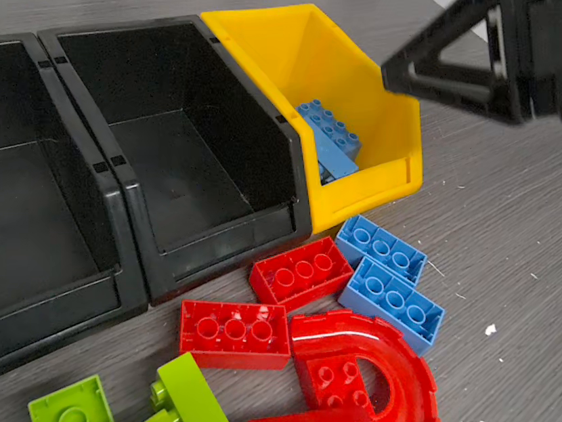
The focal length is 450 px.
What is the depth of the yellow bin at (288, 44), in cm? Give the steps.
Actual size ≈ 19.3 cm
Edges: (282, 7), (384, 202)
Apparent size = √((384 − 282)² + (202 − 7)²) = 220 px
Depth = focal length × actual size / apparent size = 450 × 19.3 / 220 = 39.5 cm
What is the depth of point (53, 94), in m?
0.269
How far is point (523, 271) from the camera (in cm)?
38.9
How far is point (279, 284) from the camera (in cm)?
29.5
